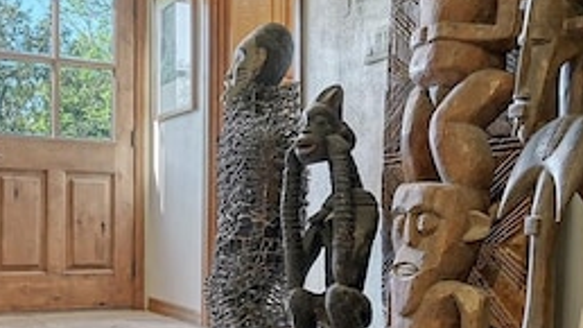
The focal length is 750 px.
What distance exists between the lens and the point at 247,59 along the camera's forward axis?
8.01 ft

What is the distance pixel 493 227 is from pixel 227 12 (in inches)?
99.5

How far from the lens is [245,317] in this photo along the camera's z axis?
7.83 ft

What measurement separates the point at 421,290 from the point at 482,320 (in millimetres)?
140

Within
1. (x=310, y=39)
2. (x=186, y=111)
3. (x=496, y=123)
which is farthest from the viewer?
(x=186, y=111)

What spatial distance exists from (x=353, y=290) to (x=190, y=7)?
2.44 meters

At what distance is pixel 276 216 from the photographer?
7.89 ft

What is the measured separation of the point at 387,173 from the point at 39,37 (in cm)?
282

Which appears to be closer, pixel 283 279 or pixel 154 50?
pixel 283 279

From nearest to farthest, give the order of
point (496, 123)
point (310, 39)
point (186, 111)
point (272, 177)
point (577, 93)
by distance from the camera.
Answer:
point (577, 93) → point (496, 123) → point (272, 177) → point (310, 39) → point (186, 111)

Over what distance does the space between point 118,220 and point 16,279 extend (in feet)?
2.25

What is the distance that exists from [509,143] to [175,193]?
2618mm

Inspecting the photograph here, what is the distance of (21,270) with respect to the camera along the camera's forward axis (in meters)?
4.17

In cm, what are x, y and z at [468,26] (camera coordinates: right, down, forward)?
(38, -29, 170)

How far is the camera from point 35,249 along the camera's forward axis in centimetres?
422

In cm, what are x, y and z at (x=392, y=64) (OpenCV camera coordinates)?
(29, -29, 230)

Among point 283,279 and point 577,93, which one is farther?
point 283,279

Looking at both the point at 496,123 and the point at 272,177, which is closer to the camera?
the point at 496,123

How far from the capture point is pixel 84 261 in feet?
14.3

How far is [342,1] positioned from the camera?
2.81 meters

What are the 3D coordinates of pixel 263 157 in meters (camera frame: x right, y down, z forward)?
(-0.09, -0.02, 2.40)

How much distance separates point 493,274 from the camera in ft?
5.96

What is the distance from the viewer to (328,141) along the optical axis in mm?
2126
